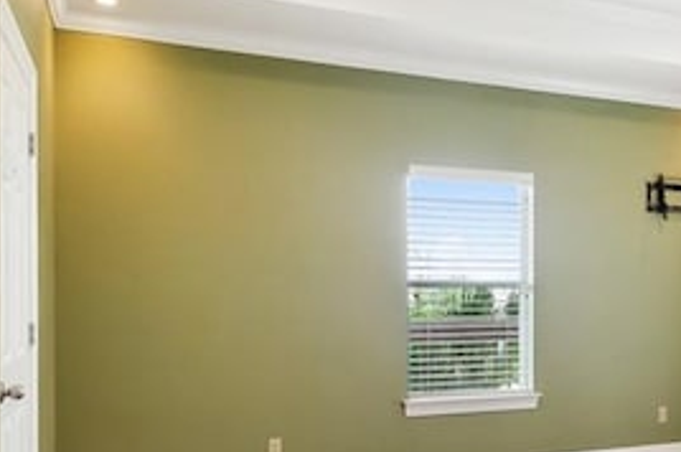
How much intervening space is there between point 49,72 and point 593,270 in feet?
12.0

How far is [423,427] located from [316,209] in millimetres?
1577

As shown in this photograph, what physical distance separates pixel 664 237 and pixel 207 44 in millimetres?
3545

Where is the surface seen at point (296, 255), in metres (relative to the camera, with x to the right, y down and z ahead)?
(-0.24, 0.20, 4.68)

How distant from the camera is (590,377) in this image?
17.1ft

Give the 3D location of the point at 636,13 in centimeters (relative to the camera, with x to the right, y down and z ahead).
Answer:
(196, -138, 485)

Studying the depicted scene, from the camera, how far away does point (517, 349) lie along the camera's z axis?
512 cm

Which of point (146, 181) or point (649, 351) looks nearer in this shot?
point (146, 181)

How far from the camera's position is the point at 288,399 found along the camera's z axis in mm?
4565

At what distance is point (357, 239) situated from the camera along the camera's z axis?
15.7 feet

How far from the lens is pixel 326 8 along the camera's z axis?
4.27 meters

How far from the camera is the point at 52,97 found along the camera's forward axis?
436 centimetres

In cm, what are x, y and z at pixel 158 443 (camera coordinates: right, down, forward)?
(-102, 126, 437)

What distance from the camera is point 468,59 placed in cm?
497

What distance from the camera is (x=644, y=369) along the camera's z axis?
5.34m

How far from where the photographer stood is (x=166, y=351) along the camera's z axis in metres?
4.44

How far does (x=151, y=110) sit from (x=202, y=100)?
0.95 ft

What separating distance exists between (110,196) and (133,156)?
0.87 ft

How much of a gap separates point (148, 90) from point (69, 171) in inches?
25.1

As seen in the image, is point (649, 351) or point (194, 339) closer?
point (194, 339)
